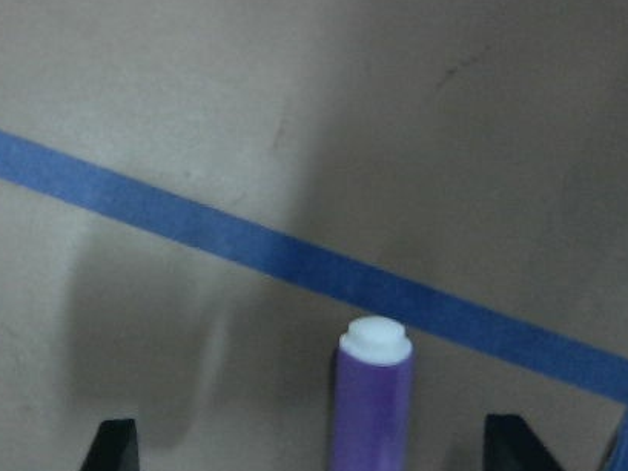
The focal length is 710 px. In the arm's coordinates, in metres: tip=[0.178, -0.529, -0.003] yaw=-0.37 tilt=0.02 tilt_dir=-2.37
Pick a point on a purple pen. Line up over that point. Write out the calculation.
Purple pen: at (370, 448)
Going straight down, the gripper lands at: (306, 433)
Offset right in the picture ≈ 0.014 m
Offset up in the picture ≈ -0.001 m
Picture right, in the arm's axes = (cos(yaw), sin(yaw)) = (cos(-0.37), sin(-0.37)) = (0.932, -0.362)
Picture up, in the arm's axes = (-sin(yaw), cos(yaw)) = (0.362, 0.932)
Move = offset right × picture right + offset up × picture up = 0.014 × (0.932, -0.362) + (-0.001) × (0.362, 0.932) = (0.013, -0.006) m
New position = tip + move = (0.178, -0.529) + (0.013, -0.006) = (0.191, -0.535) m
Length of the move = √(0.013² + (-0.006)²) = 0.014 m
Already lined up (within 0.02 m)? 0.014 < 0.02, so yes
